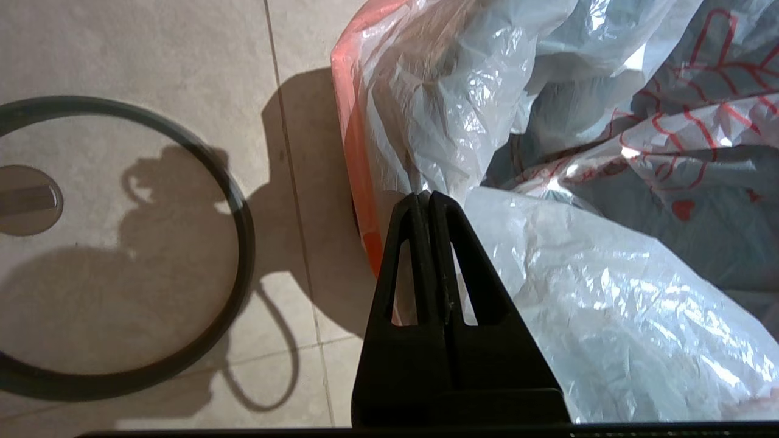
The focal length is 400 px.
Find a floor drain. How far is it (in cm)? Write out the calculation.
Location: (31, 195)
Opposite edges: (31, 167), (31, 235)
Span in pixels = 235 − 167 = 68 px
Actual span ≈ 5.6 cm
Distance from the camera = focal length × actual span ÷ span in pixels = 400 × 5.6 ÷ 68 = 32.9 cm
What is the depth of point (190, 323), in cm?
36.8
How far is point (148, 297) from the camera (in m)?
0.356
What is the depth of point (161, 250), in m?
0.356
